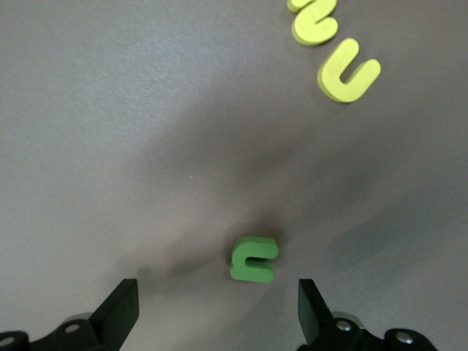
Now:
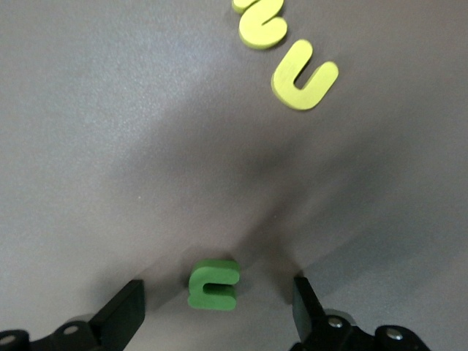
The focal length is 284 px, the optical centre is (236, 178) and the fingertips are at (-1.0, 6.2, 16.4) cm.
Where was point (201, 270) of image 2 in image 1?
[244, 245]
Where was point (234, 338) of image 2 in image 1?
[269, 308]
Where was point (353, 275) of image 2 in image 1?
[377, 256]
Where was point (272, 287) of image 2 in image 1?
[306, 262]
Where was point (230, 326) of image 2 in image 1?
[267, 297]
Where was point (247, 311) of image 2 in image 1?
[283, 284]
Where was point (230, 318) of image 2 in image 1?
[267, 289]
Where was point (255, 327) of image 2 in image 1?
[288, 299]
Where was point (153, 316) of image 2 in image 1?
[195, 287]
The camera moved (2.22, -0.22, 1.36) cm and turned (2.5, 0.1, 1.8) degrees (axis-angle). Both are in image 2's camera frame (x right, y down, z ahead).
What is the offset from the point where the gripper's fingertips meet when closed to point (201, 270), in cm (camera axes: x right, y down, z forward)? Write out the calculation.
Same point in image 1: (244, 245)
Lens distortion: small
Without the rotation = (244, 245) rotated by (-2.5, -0.1, -1.8) degrees = (246, 258)
Disparity in x = 246 - 201 = 45 px
Pixels from centre = 246 - 236 = 10 px
Depth = (focal length * move right - pixels from centre * move ahead) / disparity = (284 * 2.22 - 10 * 1.36) / 45 = (630.48 - 13.6) / 45 = 616.88 / 45 = 13.7 cm
Right of the camera = (x - centre x) * depth / focal length = (201 - 236) * 13.7 / 284 = -1.7 cm
Down from the camera = (y - centre y) * depth / focal length = (270 - 178) * 13.7 / 284 = 4.4 cm
Offset = (right, down, depth) - fingertips = (-1.7, 4.4, 13.7) - (-1.0, 6.2, 16.4) = (-0.7, -1.8, -2.7) cm
Would the fingertips close on that exact spot? no
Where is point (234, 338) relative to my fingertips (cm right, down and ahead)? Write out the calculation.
Same point in image 1: (269, 308)
Lens distortion: small
Without the rotation = (269, 308) rotated by (-2.5, -0.1, -1.8) degrees = (274, 322)
Disparity in x = 274 - 234 = 40 px
Pixels from centre = 274 - 236 = 38 px
Depth = (focal length * move right - pixels from centre * move ahead) / disparity = (284 * 2.22 - 38 * 1.36) / 40 = (630.48 - 51.68) / 40 = 578.8 / 40 = 14.5 cm
Right of the camera = (x - centre x) * depth / focal length = (234 - 236) * 14.5 / 284 = -0.1 cm
Down from the camera = (y - centre y) * depth / focal length = (338 - 178) * 14.5 / 284 = 8.2 cm
Offset = (right, down, depth) - fingertips = (-0.1, 8.2, 14.5) - (-1.0, 6.2, 16.4) = (0.9, 2.0, -1.9) cm
Would the fingertips close on that exact spot? maybe
